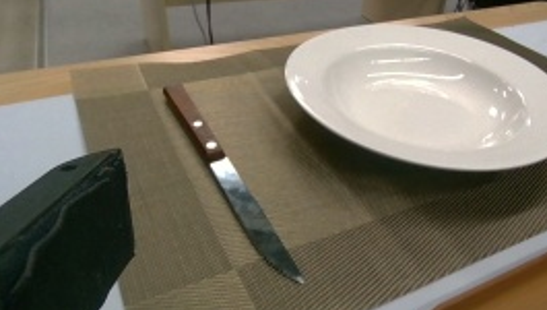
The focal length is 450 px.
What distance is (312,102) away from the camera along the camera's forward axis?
1.004 ft

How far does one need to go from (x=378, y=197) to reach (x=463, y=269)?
68 millimetres

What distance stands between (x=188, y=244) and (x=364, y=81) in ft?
0.691

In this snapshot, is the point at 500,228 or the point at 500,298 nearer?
the point at 500,298

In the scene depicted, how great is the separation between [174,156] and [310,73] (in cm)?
12.1

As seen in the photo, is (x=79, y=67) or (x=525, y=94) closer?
(x=525, y=94)

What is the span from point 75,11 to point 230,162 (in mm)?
2363

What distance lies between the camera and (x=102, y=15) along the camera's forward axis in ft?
7.519

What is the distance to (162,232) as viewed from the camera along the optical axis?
0.843 ft

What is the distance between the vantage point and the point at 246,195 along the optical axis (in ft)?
0.915

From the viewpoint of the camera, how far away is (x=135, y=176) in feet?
0.963

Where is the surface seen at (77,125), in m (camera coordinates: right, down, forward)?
(-0.143, -0.022, 0.338)

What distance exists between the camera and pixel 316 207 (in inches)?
10.83

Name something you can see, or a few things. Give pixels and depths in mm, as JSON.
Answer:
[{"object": "plate", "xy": [428, 94], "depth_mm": 374}, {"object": "placemat", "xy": [362, 220], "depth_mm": 267}, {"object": "knife", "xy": [234, 180], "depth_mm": 290}]

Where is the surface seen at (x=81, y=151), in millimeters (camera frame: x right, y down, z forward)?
(-130, -2, 314)

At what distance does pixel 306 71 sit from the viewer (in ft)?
1.137

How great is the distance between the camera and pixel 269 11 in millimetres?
2461

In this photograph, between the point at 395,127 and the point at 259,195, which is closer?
the point at 259,195
